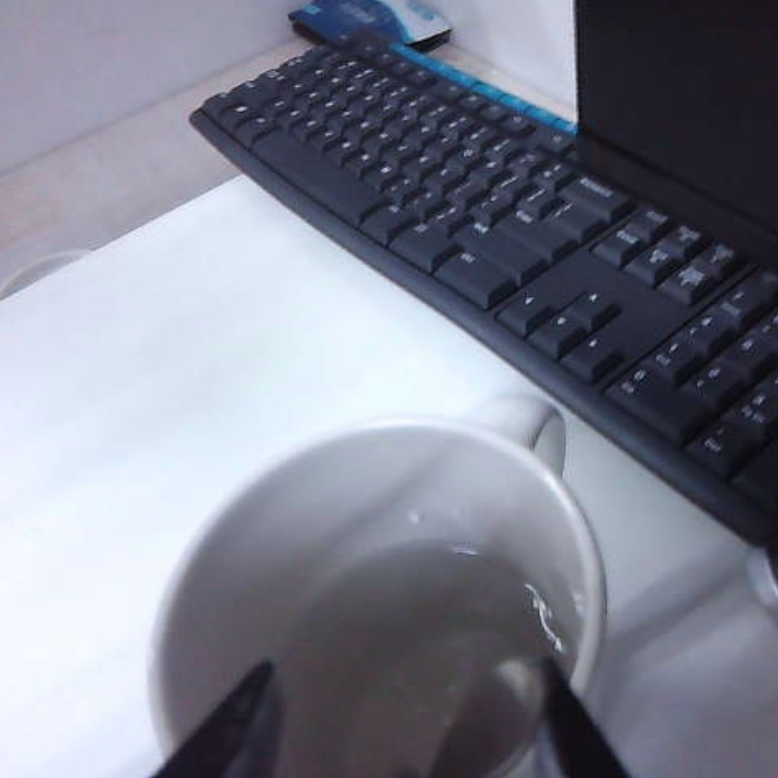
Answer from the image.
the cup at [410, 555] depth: 7.1 in
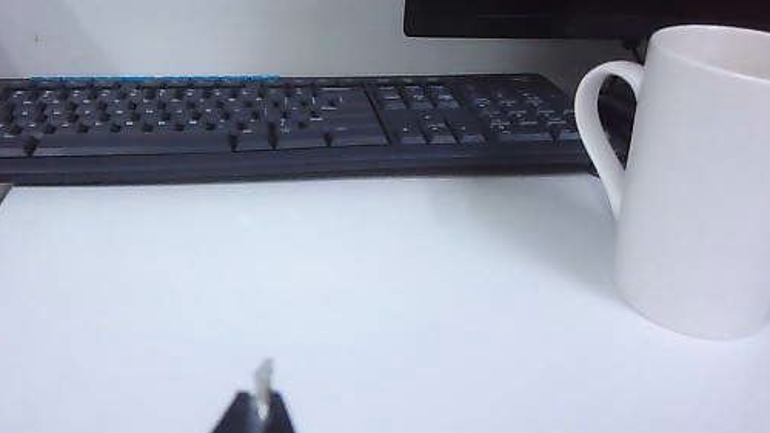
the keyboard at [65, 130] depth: 16.4 in
